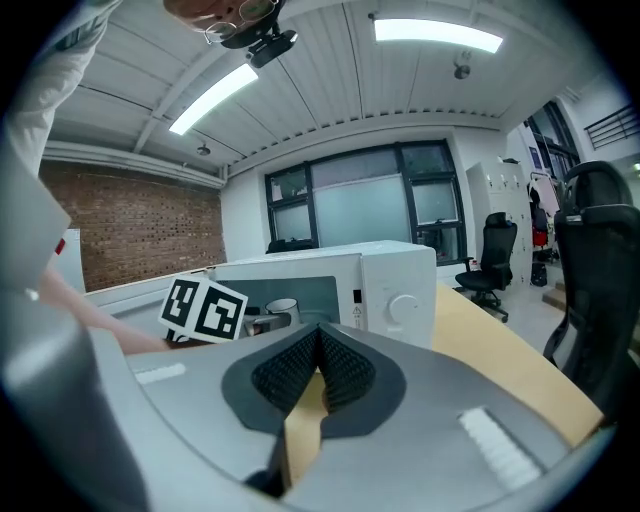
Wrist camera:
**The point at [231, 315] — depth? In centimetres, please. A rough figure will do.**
~16 centimetres

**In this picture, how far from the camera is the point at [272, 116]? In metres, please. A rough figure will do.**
~1.65 metres

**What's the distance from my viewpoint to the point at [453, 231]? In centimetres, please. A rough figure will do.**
~205 centimetres

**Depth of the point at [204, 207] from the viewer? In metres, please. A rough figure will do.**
~2.60 metres

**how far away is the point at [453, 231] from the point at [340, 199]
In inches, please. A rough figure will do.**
~80 inches

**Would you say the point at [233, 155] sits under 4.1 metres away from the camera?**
Yes

